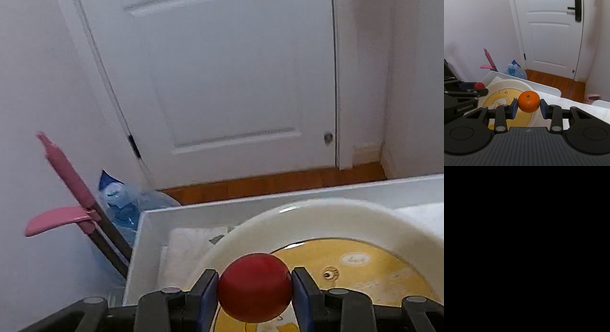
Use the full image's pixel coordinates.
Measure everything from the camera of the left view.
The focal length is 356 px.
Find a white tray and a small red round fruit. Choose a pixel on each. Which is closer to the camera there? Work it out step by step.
White tray: pixel (299, 193), depth: about 27.3 cm
Small red round fruit: pixel (255, 286), depth: about 13.4 cm
Compare the depths: 13.4 < 27.3
Answer: small red round fruit
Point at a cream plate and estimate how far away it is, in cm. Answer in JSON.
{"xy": [356, 212], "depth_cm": 26.3}
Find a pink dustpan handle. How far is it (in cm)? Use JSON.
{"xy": [70, 177], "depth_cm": 36.4}
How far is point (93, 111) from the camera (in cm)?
107.7
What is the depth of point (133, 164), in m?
1.32
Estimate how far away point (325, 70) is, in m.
1.10
